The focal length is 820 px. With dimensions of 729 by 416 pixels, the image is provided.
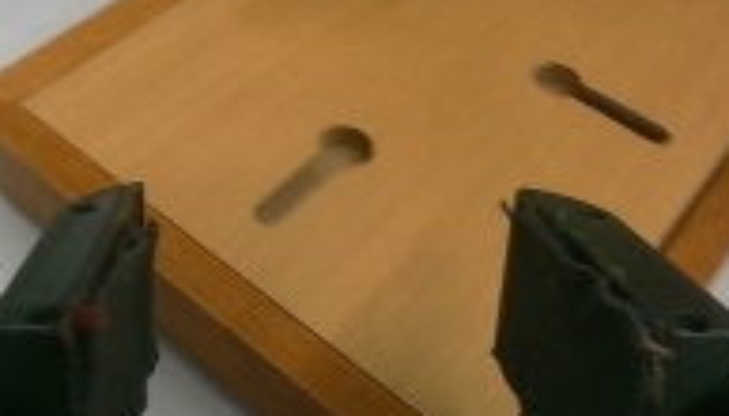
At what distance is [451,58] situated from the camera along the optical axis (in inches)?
6.71

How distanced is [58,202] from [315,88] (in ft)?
0.174

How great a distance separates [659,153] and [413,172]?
0.050 meters

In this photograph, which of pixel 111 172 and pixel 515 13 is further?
pixel 515 13

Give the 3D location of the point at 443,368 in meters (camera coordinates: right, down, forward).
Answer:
(0.012, 0.025, 0.128)

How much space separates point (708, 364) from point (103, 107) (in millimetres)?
109

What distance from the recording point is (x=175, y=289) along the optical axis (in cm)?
12.7

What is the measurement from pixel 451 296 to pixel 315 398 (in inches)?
1.17

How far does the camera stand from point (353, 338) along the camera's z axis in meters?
0.128

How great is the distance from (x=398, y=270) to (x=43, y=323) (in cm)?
7.8

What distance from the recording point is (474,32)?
17.7cm

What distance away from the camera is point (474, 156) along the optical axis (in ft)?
0.511

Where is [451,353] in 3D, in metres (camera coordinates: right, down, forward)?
(0.013, 0.023, 0.130)

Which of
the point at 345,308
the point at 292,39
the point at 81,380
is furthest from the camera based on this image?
the point at 292,39

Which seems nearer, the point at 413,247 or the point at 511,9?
the point at 413,247

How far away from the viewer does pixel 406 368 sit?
12.7cm

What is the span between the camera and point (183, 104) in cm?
14.9

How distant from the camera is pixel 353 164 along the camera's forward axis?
149 millimetres

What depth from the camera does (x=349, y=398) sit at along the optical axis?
122 mm

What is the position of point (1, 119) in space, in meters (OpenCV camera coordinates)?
(-0.064, -0.016, 0.138)

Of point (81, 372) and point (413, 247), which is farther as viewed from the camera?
point (413, 247)

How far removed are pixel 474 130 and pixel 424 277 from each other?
0.118 ft

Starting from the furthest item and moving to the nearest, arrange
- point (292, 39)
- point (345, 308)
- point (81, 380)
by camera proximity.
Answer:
point (292, 39) > point (345, 308) > point (81, 380)
